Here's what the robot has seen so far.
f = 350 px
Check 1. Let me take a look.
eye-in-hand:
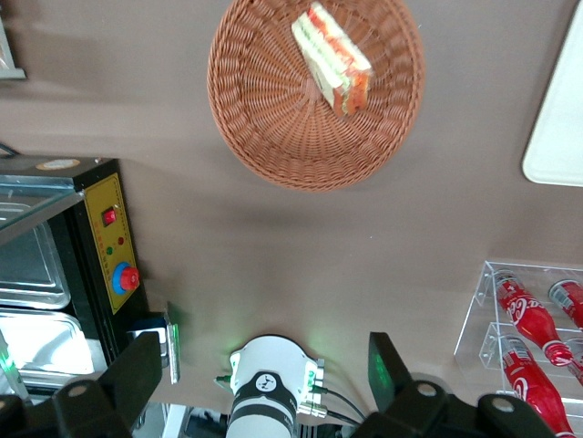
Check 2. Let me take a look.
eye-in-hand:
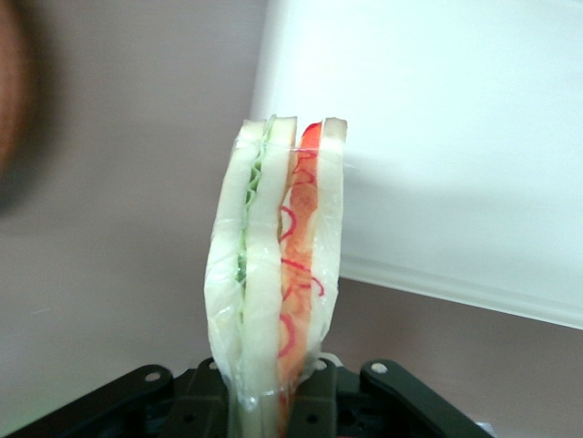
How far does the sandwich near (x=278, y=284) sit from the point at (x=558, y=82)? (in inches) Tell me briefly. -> Around 11.7 inches, point to point.
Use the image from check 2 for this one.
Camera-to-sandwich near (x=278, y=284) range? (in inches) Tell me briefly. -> Depth: 4.8 inches.
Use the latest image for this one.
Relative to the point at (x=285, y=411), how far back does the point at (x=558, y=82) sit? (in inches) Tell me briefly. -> 7.4 inches farther.
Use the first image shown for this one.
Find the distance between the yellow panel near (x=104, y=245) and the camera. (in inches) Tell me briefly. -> 22.7 inches or so.
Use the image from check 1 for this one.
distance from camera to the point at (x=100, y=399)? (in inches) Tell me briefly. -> I'd estimate 4.0 inches.
